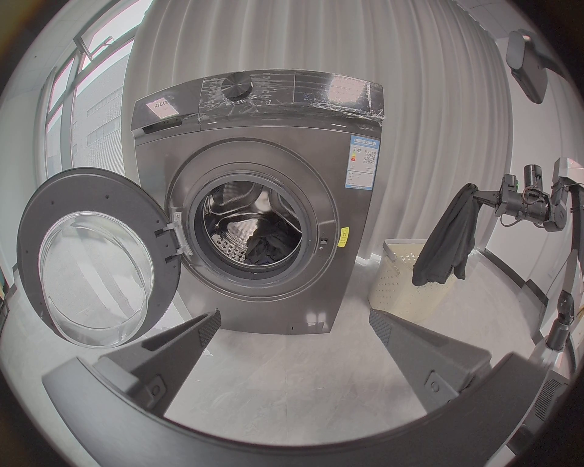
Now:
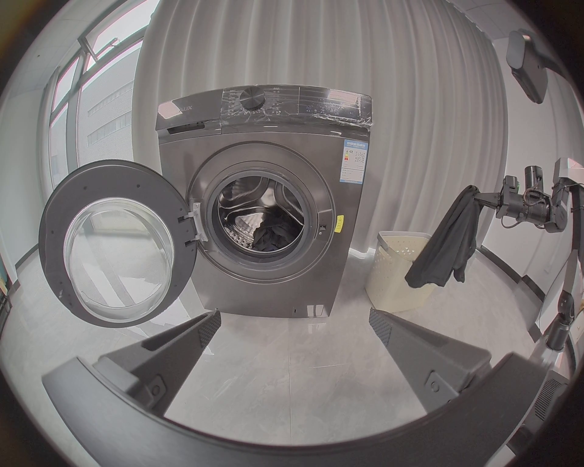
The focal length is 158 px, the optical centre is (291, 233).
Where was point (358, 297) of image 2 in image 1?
[361, 309]
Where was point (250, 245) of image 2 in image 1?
[243, 256]
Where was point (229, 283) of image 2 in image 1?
[219, 299]
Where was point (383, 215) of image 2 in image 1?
[387, 220]
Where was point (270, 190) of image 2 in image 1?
[265, 194]
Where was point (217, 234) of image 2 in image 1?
[202, 248]
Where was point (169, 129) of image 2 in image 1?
[145, 128]
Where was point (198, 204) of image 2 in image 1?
[179, 214]
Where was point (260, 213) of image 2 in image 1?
[254, 220]
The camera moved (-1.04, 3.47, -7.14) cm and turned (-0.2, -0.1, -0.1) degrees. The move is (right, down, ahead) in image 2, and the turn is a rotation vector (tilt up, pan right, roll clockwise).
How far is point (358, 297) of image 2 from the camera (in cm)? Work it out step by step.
Same point in image 1: (361, 309)
Lens distortion: too large to triangulate
Depth by eye ≈ 79.1 cm
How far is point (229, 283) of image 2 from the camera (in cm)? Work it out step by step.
Same point in image 1: (219, 299)
Lens distortion: too large to triangulate
Depth by eye ≈ 55.9 cm
